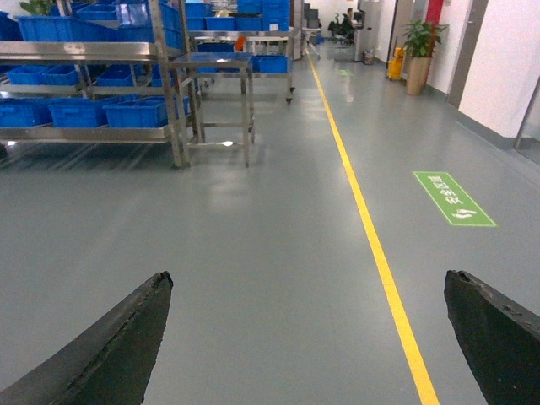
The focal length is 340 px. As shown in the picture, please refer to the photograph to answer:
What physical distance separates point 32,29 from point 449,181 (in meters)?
2.923

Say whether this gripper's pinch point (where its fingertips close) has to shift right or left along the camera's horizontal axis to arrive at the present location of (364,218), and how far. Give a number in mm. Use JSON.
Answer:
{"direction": "right", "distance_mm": 514}

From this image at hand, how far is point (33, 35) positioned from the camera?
2117mm

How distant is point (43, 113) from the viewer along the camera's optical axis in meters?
2.472

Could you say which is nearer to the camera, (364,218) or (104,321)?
(104,321)

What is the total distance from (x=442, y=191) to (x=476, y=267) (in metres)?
0.812

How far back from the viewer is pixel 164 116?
247.6cm

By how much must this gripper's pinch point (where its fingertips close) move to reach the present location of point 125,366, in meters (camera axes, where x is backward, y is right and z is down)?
(0.027, -0.042, 0.012)

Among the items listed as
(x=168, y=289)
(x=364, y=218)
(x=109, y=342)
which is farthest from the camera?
(x=364, y=218)

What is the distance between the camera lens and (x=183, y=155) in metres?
2.632

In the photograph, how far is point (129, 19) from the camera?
7.972ft

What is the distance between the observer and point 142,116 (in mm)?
2312

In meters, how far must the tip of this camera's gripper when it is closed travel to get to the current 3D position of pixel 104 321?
0.054

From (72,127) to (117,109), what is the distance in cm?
36.8

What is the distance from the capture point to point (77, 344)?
0.070 m

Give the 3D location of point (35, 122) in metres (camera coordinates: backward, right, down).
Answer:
(-2.410, -1.713, -0.619)

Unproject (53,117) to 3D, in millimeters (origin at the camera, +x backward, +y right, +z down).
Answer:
(-2351, -1543, -640)

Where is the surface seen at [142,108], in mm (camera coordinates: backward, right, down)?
(-2288, -901, -684)

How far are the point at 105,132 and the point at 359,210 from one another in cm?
180.1

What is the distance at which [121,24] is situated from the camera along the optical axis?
2.438 meters

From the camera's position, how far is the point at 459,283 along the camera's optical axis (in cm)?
9.4

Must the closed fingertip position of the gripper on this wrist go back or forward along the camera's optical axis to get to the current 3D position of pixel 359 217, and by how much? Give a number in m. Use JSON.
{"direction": "forward", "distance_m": 1.915}

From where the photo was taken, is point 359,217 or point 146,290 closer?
point 146,290

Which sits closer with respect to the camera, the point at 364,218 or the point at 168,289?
the point at 168,289

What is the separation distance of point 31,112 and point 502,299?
2.981 m

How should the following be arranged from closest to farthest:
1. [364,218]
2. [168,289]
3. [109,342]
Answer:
[109,342]
[168,289]
[364,218]
